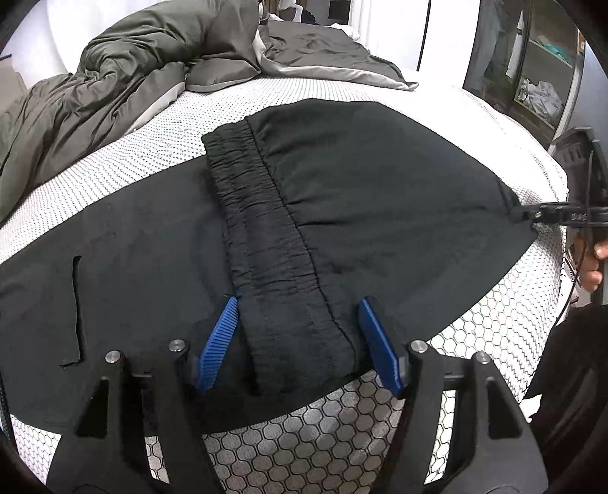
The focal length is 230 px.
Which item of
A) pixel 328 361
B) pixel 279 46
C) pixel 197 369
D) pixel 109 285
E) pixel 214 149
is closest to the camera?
pixel 197 369

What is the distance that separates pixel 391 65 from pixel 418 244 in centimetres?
78.0

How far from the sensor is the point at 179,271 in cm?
14.6

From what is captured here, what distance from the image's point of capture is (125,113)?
332 mm

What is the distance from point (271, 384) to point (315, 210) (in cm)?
11.0

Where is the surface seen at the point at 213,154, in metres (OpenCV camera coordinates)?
(-0.069, -0.073, 0.178)

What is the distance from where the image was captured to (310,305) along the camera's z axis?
11.9 centimetres

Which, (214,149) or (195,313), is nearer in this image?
(195,313)

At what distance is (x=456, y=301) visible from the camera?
0.124m

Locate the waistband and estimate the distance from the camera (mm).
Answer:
(262, 243), 140 mm

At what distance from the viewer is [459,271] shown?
135 millimetres

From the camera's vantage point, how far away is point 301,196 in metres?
0.163

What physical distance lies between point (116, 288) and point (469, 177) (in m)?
0.325

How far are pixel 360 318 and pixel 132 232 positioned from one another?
0.189 meters

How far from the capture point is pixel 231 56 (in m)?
0.434

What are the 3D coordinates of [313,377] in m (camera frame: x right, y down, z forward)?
(0.008, 0.064, 0.098)

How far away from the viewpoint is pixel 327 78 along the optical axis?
1.632 ft

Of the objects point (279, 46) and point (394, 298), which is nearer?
point (394, 298)
